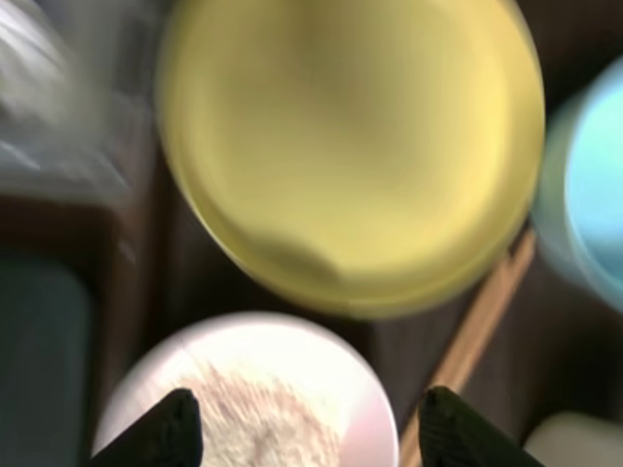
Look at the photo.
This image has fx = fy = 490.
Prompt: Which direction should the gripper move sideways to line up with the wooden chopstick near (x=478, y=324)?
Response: Right.

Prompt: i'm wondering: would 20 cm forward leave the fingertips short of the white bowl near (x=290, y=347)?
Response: No.

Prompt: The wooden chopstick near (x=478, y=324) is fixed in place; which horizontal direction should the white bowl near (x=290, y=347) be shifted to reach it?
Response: Right.

